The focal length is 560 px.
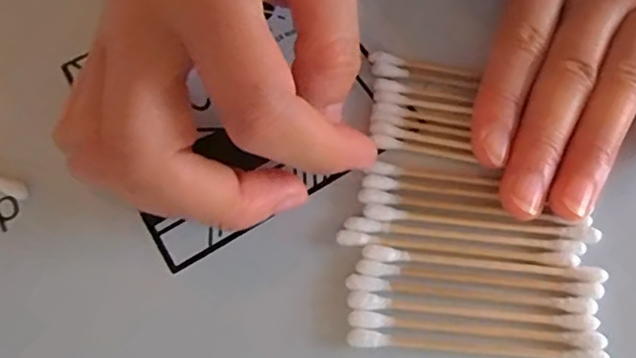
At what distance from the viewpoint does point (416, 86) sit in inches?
7.37

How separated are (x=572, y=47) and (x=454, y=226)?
0.070 meters

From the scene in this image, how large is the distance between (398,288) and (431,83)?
71mm

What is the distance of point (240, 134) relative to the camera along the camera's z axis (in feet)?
0.443

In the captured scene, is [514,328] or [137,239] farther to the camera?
[137,239]

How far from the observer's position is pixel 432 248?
16.5cm

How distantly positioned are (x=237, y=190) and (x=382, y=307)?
2.08 inches

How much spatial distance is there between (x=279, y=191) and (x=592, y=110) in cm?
9.9

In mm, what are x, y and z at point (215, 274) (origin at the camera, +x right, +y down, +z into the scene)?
(-30, 28, 172)

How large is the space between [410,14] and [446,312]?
110mm

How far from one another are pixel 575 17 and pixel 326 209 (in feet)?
0.338

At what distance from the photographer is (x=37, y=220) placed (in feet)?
0.599

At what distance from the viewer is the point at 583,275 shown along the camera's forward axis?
0.157 m

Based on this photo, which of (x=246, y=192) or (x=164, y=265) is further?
(x=164, y=265)

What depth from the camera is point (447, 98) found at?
18.5cm

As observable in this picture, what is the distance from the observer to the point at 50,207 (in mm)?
183

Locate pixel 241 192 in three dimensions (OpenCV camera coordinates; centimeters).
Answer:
(-2.0, 0.3, 15.1)

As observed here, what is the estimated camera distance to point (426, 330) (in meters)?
0.157

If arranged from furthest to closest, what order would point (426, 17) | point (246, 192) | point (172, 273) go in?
1. point (426, 17)
2. point (172, 273)
3. point (246, 192)

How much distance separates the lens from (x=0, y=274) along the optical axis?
0.176 m

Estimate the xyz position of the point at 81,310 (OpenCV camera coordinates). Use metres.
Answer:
(-0.066, 0.037, 0.169)

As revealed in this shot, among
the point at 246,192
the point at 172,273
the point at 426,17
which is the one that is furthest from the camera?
the point at 426,17
